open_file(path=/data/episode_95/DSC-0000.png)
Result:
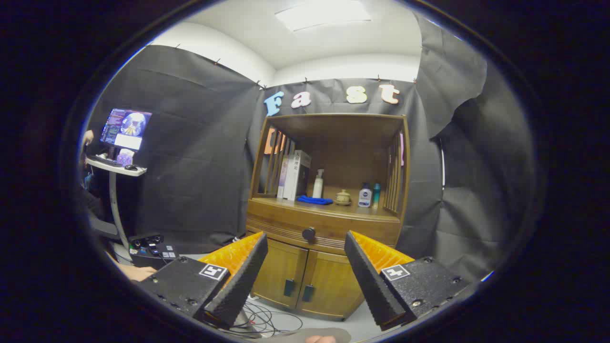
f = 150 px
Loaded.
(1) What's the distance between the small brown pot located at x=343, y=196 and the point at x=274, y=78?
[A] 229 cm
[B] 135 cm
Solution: [A] 229 cm
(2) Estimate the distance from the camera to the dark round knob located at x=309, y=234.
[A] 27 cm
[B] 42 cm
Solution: [B] 42 cm
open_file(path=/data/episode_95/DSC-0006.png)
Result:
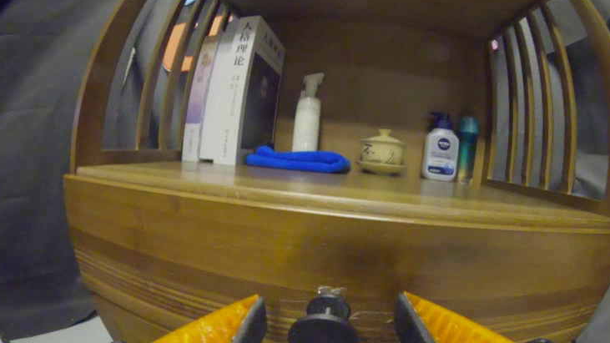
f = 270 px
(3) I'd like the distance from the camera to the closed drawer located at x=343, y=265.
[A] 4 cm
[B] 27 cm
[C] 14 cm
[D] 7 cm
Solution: [C] 14 cm
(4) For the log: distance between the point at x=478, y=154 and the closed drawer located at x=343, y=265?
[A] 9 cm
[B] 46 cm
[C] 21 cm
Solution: [B] 46 cm
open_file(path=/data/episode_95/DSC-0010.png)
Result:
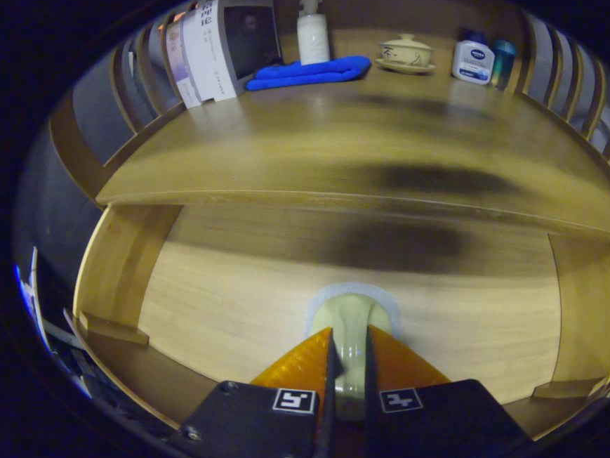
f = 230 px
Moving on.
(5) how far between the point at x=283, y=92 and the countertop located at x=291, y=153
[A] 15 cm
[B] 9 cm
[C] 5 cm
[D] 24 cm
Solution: [A] 15 cm
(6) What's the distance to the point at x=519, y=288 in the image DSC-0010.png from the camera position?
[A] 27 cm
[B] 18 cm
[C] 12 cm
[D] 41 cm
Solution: [C] 12 cm
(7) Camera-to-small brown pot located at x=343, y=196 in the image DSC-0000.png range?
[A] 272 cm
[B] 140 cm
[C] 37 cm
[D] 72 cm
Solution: [D] 72 cm
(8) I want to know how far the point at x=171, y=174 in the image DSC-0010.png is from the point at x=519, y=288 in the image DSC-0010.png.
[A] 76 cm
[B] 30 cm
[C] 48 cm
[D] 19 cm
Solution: [B] 30 cm
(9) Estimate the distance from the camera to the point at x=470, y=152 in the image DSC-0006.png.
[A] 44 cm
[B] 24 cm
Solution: [A] 44 cm
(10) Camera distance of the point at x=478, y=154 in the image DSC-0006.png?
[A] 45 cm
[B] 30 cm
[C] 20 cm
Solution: [A] 45 cm
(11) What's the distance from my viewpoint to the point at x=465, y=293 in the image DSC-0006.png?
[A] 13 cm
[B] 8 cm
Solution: [A] 13 cm
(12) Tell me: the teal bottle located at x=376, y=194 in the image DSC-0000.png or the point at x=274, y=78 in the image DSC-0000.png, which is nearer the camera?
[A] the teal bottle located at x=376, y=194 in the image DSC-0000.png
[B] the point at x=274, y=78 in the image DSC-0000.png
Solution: [A] the teal bottle located at x=376, y=194 in the image DSC-0000.png
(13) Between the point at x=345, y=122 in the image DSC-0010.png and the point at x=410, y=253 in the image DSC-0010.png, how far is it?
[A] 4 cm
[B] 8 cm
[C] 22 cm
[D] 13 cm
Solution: [D] 13 cm
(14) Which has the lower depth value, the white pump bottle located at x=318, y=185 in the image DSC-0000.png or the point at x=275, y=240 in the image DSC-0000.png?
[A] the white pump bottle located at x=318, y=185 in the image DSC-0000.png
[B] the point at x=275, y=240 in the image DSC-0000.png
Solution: [B] the point at x=275, y=240 in the image DSC-0000.png
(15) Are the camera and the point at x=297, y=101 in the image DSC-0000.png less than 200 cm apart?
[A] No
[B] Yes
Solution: [B] Yes
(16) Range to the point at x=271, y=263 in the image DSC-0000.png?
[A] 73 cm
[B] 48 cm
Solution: [B] 48 cm
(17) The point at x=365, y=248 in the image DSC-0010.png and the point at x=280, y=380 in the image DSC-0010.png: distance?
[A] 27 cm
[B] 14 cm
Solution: [B] 14 cm
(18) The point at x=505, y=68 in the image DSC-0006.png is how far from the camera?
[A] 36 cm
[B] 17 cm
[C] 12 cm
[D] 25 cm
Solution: [A] 36 cm
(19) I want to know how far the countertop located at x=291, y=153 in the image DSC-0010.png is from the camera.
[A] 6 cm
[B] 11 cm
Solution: [B] 11 cm
